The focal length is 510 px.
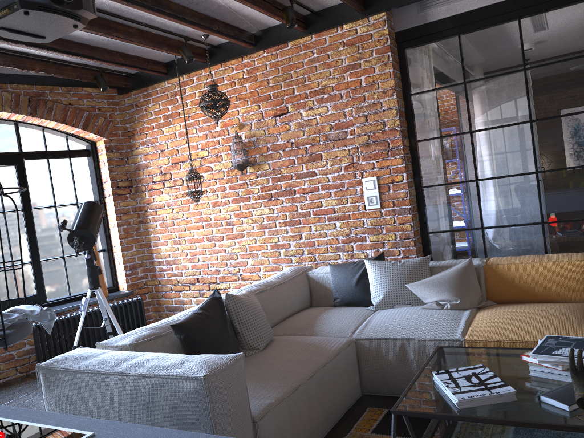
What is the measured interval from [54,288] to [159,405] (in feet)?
136

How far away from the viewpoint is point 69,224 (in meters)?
39.5

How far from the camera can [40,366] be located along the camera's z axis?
2351 mm

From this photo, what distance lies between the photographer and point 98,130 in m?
5.14

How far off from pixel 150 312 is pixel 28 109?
2.35 m

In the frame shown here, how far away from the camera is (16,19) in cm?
216

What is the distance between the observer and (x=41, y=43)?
149 inches

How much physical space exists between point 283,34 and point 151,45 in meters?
1.09

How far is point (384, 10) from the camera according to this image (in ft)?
12.6

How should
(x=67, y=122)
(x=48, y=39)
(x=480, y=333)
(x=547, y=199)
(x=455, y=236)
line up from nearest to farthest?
(x=48, y=39), (x=480, y=333), (x=547, y=199), (x=455, y=236), (x=67, y=122)

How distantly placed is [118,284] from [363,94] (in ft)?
10.7

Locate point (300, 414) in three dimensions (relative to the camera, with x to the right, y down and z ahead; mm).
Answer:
(39, 905, 2385)

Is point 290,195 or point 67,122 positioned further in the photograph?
point 67,122

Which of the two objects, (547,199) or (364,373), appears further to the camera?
(547,199)

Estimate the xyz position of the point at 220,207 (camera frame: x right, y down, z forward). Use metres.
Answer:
(-0.68, -0.14, 4.87)

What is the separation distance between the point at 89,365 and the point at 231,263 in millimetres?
2662

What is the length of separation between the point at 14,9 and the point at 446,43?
3000 mm

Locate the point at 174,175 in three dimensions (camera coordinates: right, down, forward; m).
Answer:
(-1.19, -0.47, 5.10)

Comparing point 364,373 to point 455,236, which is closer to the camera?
point 364,373

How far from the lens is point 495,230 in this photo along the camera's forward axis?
3.88 meters

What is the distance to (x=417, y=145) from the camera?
409cm

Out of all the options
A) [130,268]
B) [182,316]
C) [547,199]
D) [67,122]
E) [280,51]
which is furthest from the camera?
[130,268]

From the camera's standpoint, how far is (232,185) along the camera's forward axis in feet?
15.7
